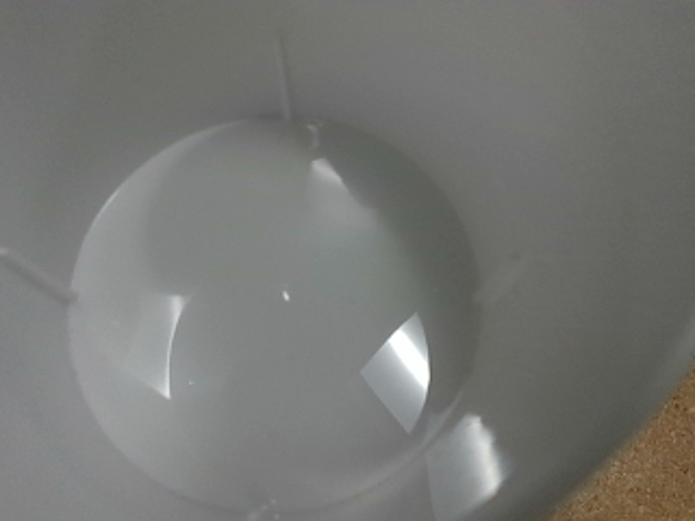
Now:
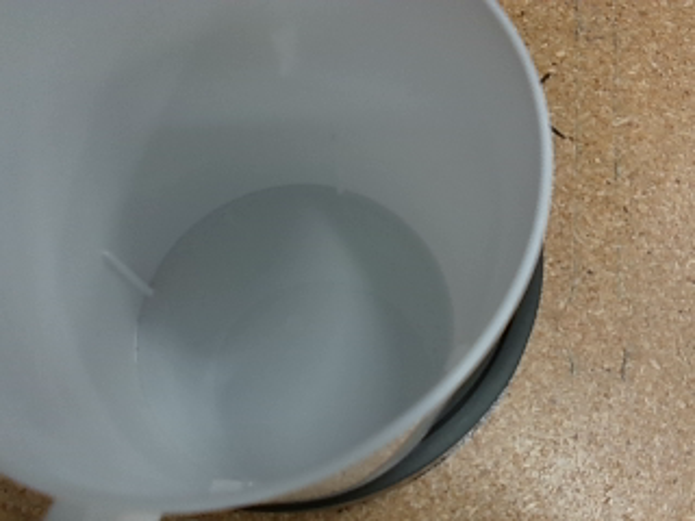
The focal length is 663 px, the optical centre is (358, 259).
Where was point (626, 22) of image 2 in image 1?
out of view
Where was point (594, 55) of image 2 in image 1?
out of view
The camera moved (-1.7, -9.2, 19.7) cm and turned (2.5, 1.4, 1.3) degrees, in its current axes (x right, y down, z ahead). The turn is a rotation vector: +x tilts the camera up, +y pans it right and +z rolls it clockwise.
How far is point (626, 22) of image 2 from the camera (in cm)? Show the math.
Match in image 1: out of view, so can't triangulate
Estimated depth: about 21.1 cm
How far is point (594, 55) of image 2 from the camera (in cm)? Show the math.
Match in image 1: out of view, so can't triangulate
Estimated depth: about 20.7 cm
